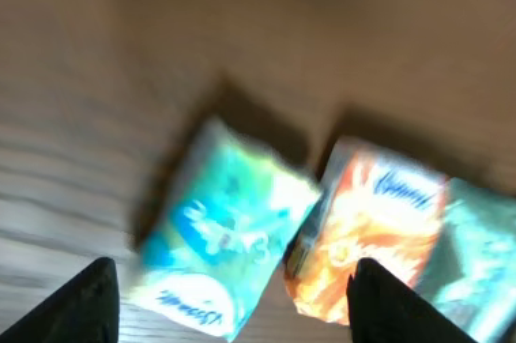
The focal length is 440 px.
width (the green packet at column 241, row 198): 50 mm
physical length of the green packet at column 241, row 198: 77 mm
